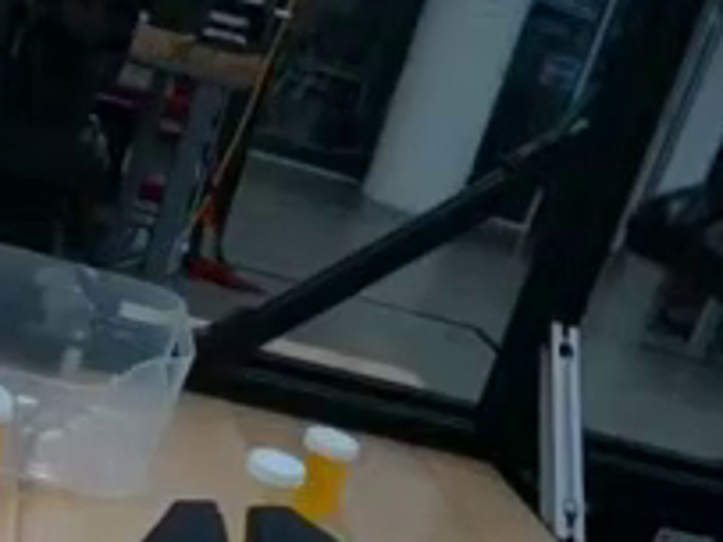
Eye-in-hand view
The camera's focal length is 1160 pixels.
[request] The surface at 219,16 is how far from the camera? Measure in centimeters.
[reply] Estimated at 56.9 cm.
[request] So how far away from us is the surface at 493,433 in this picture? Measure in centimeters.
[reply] It's roughly 84.5 cm from the lens.
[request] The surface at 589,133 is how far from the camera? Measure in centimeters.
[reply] Depth: 81.5 cm.
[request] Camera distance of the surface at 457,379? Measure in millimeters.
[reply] Depth: 917 mm.
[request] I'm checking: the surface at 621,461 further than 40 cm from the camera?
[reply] yes
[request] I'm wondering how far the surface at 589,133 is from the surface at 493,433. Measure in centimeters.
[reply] My estimate is 21.4 cm.
